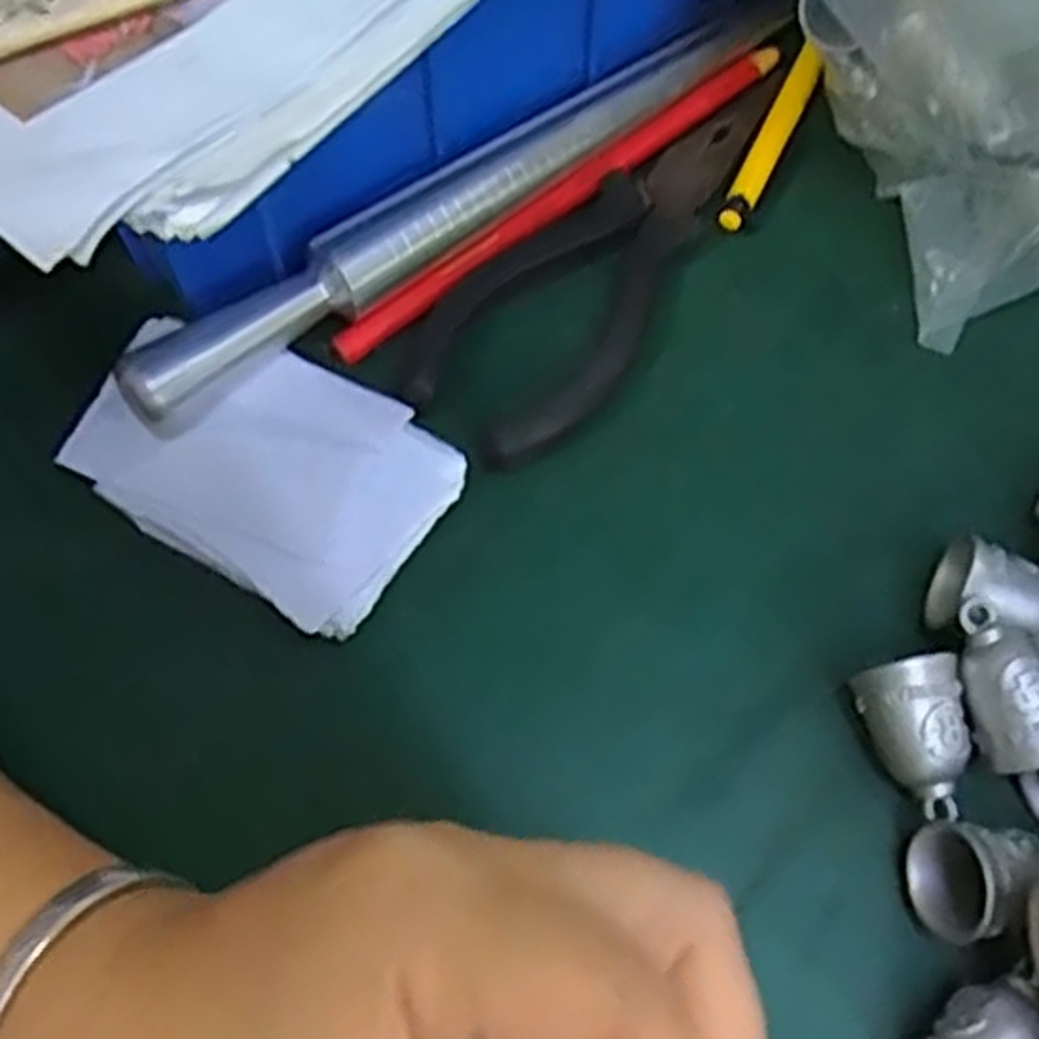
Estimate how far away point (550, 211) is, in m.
0.318
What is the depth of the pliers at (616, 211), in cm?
31.5
